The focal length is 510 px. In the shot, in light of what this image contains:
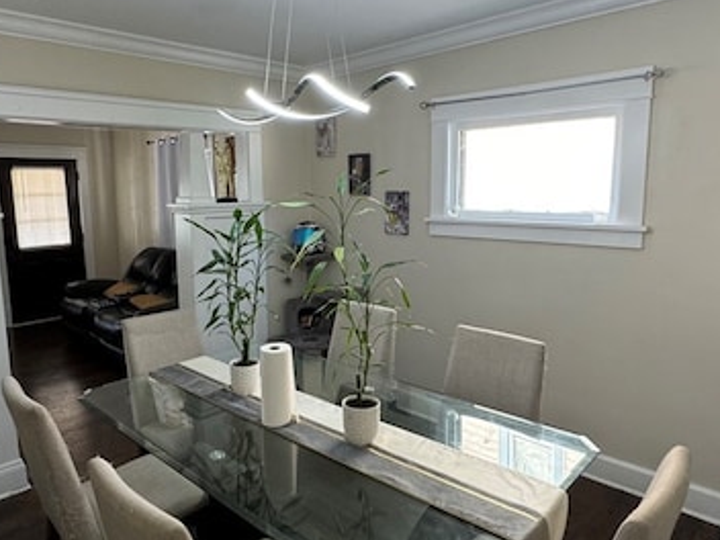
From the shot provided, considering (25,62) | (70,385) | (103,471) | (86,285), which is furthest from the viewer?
(86,285)

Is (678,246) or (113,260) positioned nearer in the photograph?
(678,246)

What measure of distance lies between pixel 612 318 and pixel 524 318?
452mm

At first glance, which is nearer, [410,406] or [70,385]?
[410,406]

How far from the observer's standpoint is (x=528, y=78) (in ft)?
9.20

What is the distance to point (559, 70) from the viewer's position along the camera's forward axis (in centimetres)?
269

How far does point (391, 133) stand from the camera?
133 inches

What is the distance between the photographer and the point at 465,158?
318 centimetres

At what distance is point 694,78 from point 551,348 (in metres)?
1.47

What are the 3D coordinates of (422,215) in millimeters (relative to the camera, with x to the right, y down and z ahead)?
(389, -356, 3326)

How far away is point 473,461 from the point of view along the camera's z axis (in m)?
1.66

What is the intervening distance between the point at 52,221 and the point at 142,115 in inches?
156

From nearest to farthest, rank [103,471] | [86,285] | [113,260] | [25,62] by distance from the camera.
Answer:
[103,471], [25,62], [86,285], [113,260]

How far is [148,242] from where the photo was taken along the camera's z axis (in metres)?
6.24

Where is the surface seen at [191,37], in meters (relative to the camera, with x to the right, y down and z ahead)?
(-1.01, -1.37, 2.91)

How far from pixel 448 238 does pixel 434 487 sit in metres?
1.94

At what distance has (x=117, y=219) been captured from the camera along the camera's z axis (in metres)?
6.53

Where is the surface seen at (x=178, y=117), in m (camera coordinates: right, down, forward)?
(-1.16, -0.97, 3.14)

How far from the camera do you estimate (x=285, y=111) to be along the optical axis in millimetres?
1810

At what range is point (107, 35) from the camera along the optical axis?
2727mm

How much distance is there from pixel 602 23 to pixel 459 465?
7.27ft

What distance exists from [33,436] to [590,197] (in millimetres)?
2682
